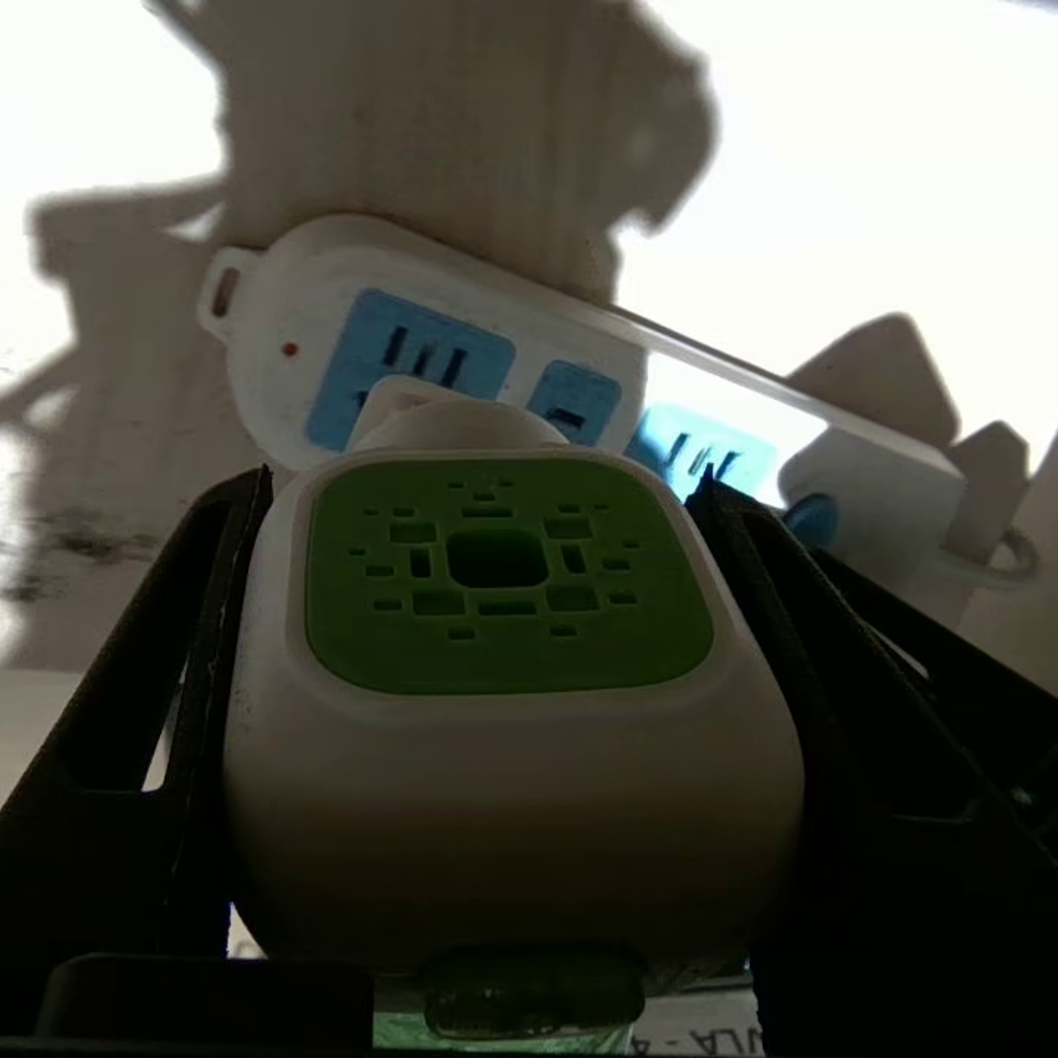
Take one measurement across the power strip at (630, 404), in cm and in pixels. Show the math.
True size ≈ 17.9 cm
Endpoints: (199, 316), (958, 471)
Size in the image = sqrt((958 - 199)^2 + (471 - 316)^2) = 775 px
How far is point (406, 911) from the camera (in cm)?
7.2
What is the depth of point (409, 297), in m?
0.190
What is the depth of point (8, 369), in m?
0.210
